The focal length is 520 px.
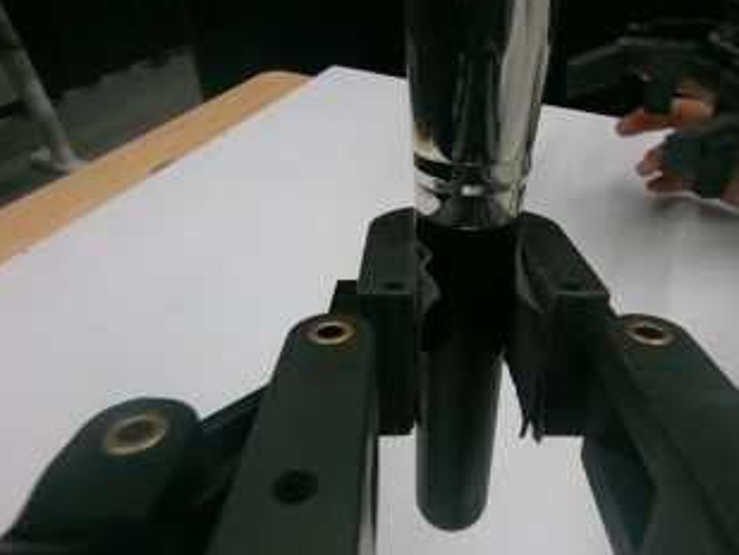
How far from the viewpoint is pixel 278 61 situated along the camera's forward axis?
1.248 m

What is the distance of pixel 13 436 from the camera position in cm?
26.6

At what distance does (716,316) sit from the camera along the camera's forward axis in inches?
11.83

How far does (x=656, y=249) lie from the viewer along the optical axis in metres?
0.353

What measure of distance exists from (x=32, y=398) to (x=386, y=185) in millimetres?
273

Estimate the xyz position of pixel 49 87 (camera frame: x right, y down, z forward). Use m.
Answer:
(-1.168, -0.700, 2.024)

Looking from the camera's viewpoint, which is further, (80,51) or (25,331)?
(80,51)

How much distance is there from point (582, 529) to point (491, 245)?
18.1cm

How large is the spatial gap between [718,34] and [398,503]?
318 millimetres

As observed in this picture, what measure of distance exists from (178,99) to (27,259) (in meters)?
1.962

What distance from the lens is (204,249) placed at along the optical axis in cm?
37.3

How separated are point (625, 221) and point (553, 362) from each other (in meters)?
0.348

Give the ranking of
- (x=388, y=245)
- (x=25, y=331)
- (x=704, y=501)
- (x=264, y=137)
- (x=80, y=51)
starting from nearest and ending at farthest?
(x=704, y=501) → (x=388, y=245) → (x=25, y=331) → (x=264, y=137) → (x=80, y=51)

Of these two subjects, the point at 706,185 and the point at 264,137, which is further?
the point at 264,137

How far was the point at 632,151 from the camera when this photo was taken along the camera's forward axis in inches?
18.21

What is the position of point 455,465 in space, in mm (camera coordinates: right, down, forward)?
(17, 37, 101)

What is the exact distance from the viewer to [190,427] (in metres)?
0.063

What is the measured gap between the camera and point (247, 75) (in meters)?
1.347

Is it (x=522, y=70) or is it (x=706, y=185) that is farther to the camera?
(x=706, y=185)

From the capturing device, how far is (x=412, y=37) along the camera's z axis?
77 millimetres

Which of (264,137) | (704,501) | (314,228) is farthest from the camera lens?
(264,137)

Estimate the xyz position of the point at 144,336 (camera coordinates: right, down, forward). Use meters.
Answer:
(-0.128, 0.034, 0.313)

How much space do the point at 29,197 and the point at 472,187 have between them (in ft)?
1.596
